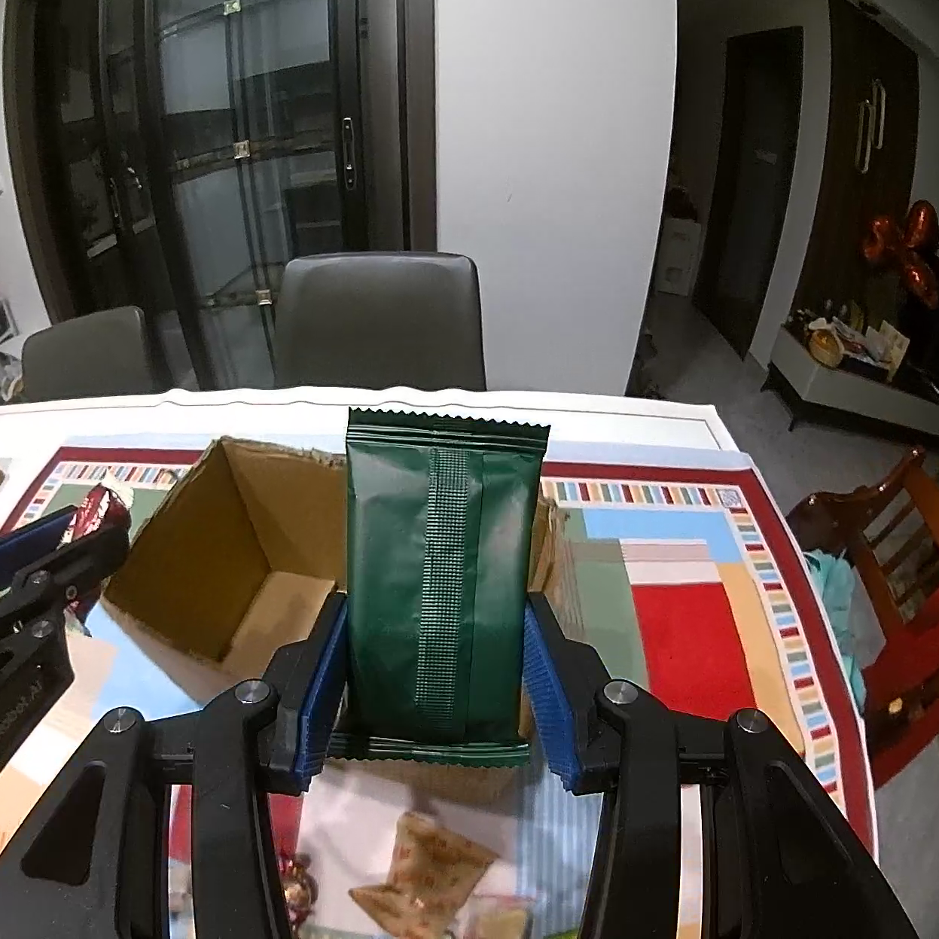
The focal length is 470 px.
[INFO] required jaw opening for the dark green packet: 44 millimetres
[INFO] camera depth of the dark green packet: 116 millimetres
